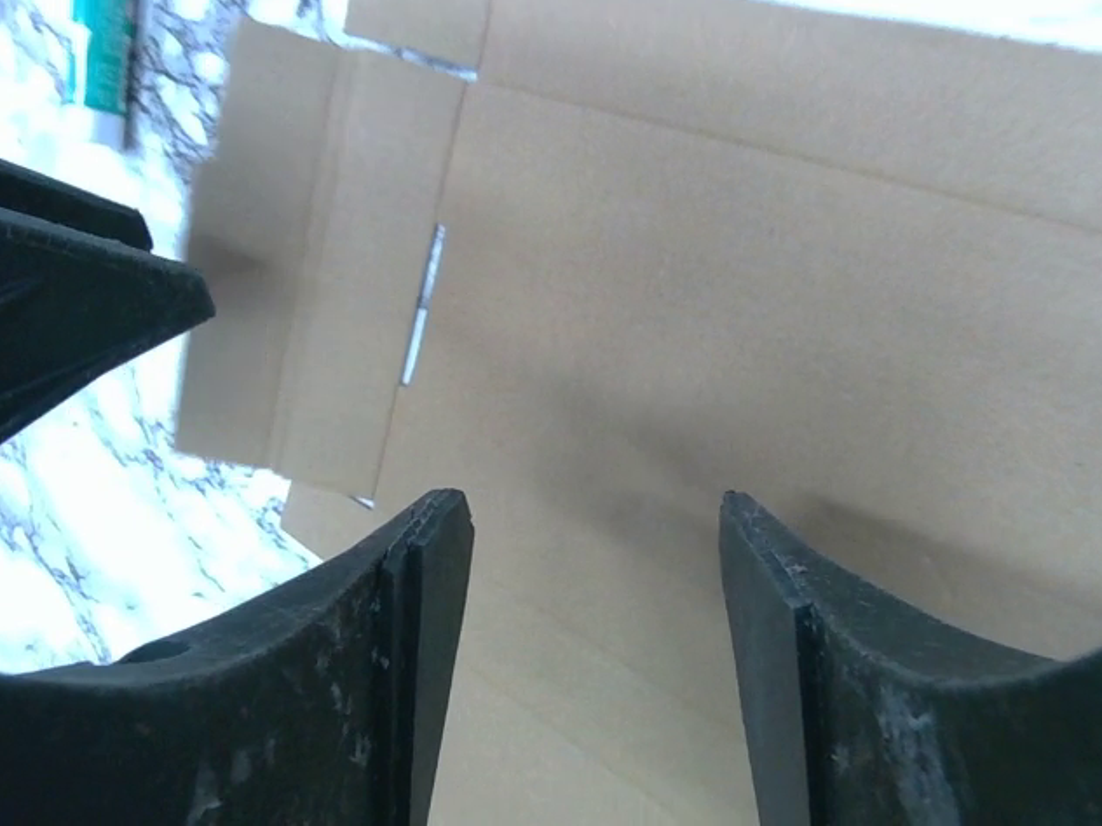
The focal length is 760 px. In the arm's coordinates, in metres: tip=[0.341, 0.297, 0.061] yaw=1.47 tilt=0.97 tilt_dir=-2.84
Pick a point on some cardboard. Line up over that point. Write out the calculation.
Cardboard: at (898, 276)
Going straight down, the gripper lands at: (684, 487)
Offset right in the image ≈ 0.052 m
Offset up in the image ≈ 0.046 m
Image right, in the arm's axes = (cos(yaw), sin(yaw)) = (cos(1.47), sin(1.47)) = (0.101, 0.995)
Image up, in the arm's axes = (-sin(yaw), cos(yaw)) = (-0.995, 0.101)
Move = offset right * image right + offset up * image up = 0.052 * (0.101, 0.995) + 0.046 * (-0.995, 0.101) = (-0.041, 0.056) m
Target = tip + move = (0.341, 0.297) + (-0.041, 0.056) = (0.300, 0.353) m
Length of the move = sqrt((-0.041)^2 + 0.056^2) = 0.069 m
Lined up before the move (within 0.02 m)? 0.069 >= 0.02, so no
